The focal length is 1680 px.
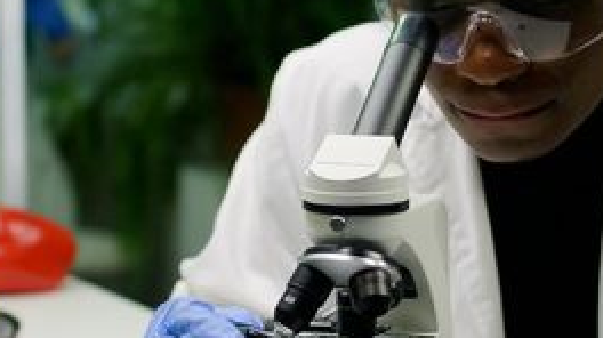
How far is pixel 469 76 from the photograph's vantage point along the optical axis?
1286 mm

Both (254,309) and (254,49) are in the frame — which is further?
(254,49)

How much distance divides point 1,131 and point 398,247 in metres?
1.41

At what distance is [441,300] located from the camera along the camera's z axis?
110 centimetres

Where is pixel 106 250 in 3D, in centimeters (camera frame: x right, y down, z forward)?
(-49, 20, 420)

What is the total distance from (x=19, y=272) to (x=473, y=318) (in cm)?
85

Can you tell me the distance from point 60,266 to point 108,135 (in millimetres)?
1977

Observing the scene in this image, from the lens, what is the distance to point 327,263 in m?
1.01

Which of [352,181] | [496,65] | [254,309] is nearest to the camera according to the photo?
[352,181]

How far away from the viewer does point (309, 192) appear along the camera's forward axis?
1.02 m

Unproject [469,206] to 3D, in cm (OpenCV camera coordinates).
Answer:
(15, 3, 151)

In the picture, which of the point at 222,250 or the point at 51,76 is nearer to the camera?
the point at 222,250

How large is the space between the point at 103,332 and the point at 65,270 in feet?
0.91

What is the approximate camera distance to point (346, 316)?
1053mm

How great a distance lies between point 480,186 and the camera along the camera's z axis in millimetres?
1520

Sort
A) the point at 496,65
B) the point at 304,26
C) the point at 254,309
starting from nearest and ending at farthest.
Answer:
1. the point at 496,65
2. the point at 254,309
3. the point at 304,26

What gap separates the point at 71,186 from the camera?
423 cm

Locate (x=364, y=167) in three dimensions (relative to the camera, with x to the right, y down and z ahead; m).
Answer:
(0.04, 0.00, 1.01)

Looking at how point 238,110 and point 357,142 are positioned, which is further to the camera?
point 238,110

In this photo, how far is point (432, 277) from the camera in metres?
1.08

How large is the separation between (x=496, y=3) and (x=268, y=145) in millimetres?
446

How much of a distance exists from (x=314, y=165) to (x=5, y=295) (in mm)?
1220

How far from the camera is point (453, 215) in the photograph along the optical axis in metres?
1.52
